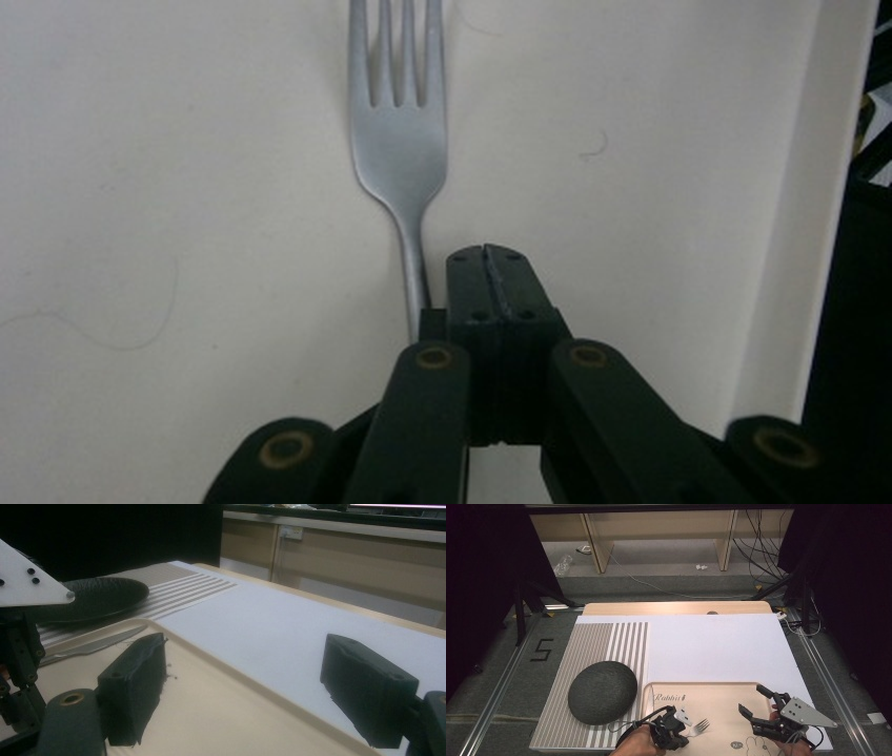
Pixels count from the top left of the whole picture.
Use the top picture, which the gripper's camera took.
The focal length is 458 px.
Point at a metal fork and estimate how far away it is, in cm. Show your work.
Pixel: (400, 135)
Endpoints: (355, 170), (447, 170)
Size in the image = 447 - 355 = 92 px
Real size: about 2.4 cm
Depth = focal length * real size / size in the image = 458 * 2.4 / 92 = 11.9 cm
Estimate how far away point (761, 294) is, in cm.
13.4
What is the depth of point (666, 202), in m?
0.134
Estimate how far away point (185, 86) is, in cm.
10.9
